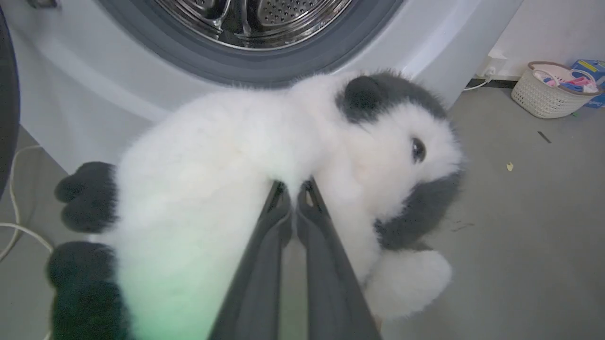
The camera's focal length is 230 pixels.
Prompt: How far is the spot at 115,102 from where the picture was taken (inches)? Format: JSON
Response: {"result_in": 10.9}

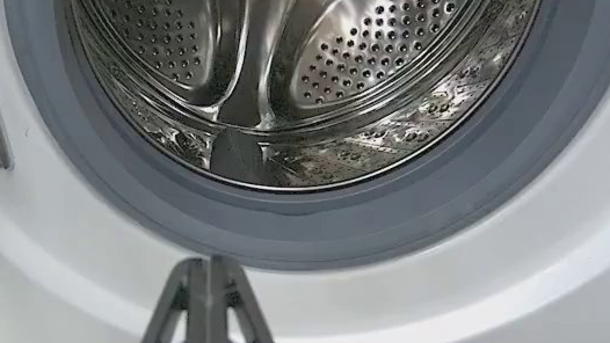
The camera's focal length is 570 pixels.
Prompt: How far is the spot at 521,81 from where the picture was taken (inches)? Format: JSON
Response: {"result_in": 15.3}

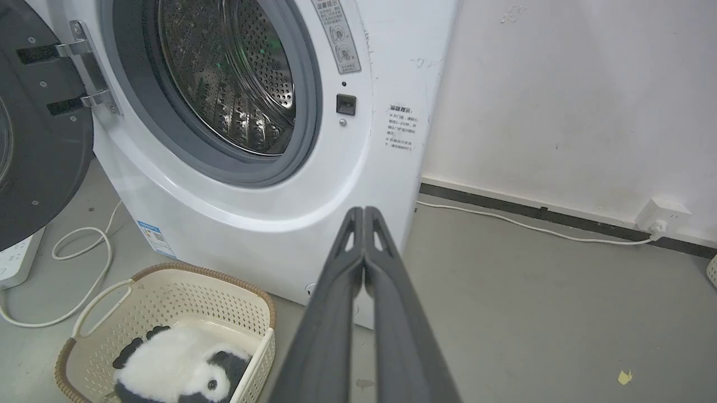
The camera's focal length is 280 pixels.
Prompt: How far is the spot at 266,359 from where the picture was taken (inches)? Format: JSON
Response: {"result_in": 17.0}

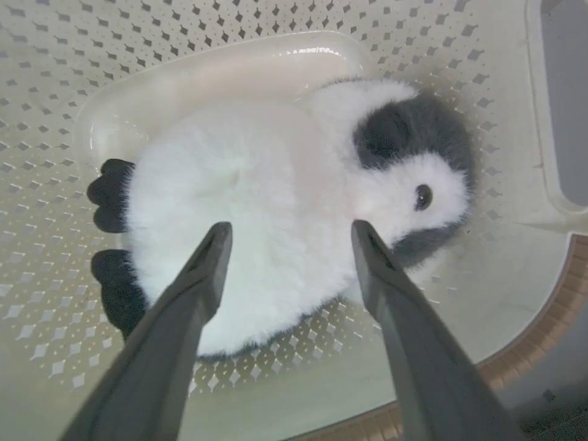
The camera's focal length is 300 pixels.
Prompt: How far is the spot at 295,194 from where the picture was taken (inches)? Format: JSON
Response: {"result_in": 5.7}

